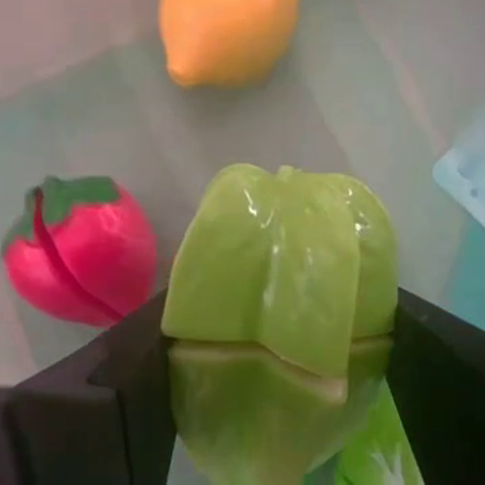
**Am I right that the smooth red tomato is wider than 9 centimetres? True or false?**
False

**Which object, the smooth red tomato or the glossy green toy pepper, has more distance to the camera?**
The smooth red tomato

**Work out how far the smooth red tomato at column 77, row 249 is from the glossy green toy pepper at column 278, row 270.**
Roughly 6.6 centimetres

